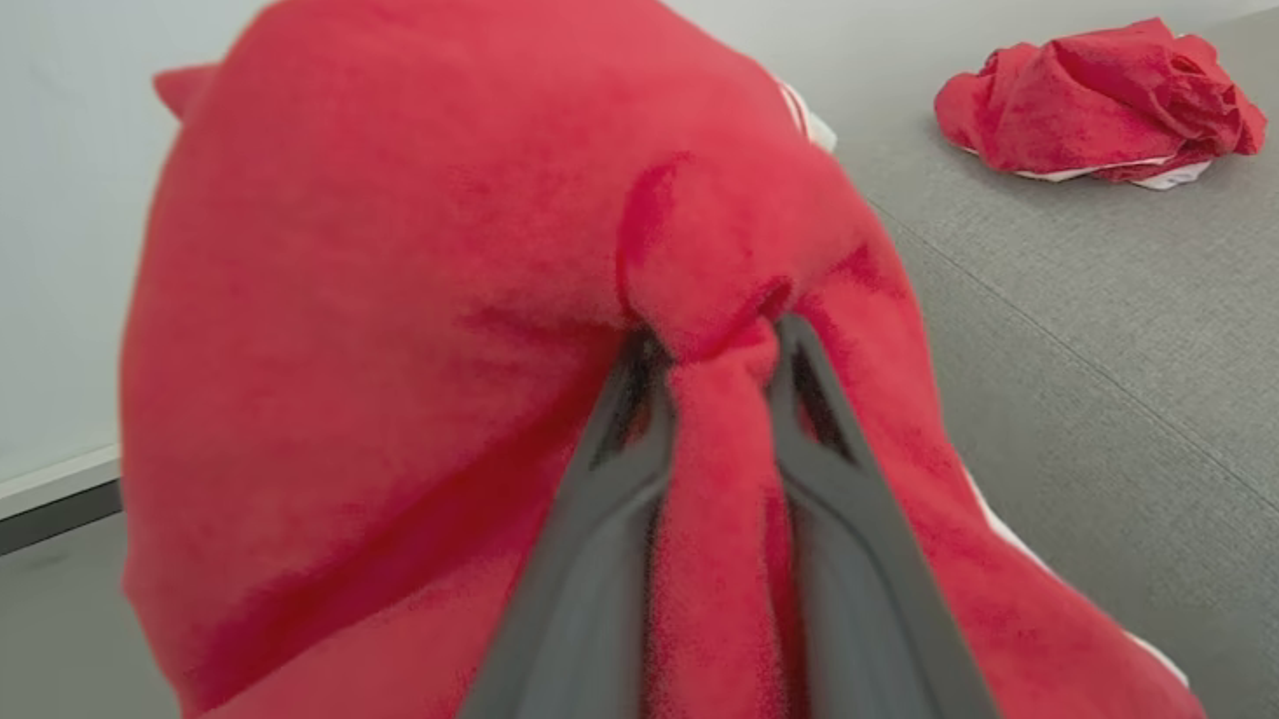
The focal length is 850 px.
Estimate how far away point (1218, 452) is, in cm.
42.6
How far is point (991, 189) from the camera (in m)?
0.554
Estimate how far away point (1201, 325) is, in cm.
46.6
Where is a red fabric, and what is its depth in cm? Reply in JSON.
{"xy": [1114, 96], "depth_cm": 51.0}
